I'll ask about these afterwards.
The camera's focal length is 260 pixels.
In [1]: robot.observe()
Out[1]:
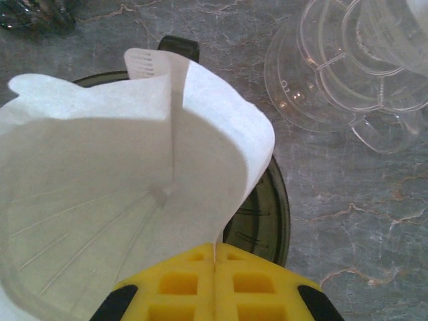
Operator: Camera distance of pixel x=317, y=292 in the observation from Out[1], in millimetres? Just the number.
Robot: 60
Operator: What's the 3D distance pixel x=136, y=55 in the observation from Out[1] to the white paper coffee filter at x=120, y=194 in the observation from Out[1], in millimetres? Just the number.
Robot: 66
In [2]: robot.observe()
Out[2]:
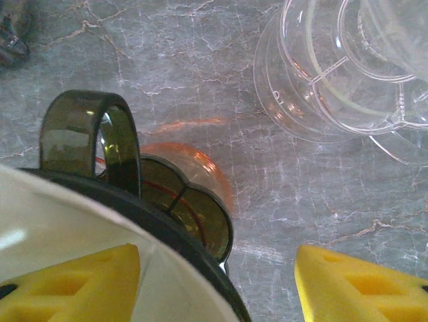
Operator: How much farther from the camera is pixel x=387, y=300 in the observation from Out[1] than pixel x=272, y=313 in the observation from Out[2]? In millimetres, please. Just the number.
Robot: 35
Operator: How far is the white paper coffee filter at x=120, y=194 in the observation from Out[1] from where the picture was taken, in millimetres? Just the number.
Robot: 122
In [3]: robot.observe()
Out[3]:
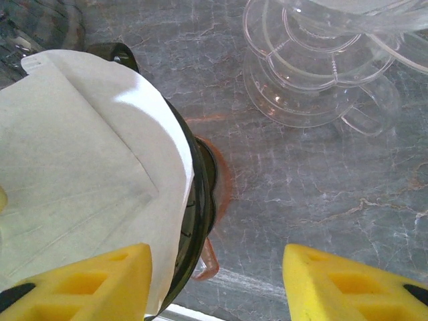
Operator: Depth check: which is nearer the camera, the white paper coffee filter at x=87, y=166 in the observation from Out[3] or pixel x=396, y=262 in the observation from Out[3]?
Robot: white paper coffee filter at x=87, y=166 in the observation from Out[3]
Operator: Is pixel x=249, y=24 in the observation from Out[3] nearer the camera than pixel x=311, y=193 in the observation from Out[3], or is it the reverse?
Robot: pixel x=249, y=24 in the observation from Out[3]
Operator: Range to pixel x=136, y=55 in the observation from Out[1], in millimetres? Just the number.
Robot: 83
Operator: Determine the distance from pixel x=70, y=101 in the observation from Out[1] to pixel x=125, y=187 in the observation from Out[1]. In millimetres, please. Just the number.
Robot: 53
